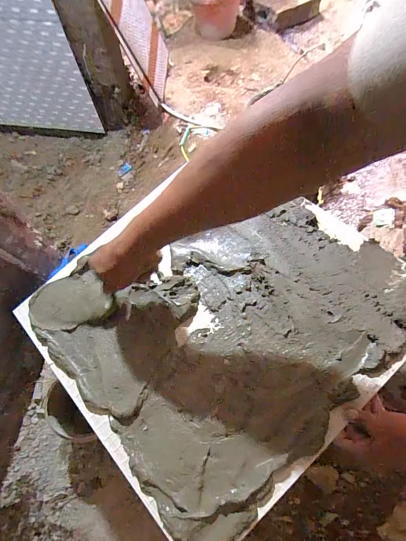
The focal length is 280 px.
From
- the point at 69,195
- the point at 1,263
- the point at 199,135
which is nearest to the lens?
the point at 1,263

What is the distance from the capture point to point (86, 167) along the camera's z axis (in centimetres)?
141.5

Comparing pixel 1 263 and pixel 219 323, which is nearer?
pixel 219 323

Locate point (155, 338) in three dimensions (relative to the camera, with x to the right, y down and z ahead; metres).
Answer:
(-0.089, 0.138, 0.517)

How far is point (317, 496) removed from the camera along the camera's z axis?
665mm

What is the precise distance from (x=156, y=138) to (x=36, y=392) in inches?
43.77

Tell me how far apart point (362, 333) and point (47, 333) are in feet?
1.921

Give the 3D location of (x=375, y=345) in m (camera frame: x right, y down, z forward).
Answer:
(0.282, 0.131, 0.449)

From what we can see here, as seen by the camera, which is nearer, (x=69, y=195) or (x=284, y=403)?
(x=284, y=403)

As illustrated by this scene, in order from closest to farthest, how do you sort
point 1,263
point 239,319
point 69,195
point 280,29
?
point 239,319 → point 1,263 → point 69,195 → point 280,29

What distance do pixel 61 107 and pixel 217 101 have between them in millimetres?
674

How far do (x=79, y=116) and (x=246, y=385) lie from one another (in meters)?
1.406

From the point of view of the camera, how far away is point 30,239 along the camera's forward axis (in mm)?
821

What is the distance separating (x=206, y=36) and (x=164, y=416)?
5.381ft

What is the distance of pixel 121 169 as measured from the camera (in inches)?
53.62

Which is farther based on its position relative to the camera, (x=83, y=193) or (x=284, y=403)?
(x=83, y=193)

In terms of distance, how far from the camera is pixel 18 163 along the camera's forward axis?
147.5 cm

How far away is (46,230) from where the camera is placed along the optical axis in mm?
1301

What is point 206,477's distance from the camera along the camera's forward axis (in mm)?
386

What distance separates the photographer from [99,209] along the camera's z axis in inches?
50.11

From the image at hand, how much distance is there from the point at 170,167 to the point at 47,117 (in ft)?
2.159

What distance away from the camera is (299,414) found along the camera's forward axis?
16.57 inches

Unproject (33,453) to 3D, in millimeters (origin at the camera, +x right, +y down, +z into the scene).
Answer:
(-523, 575, 782)
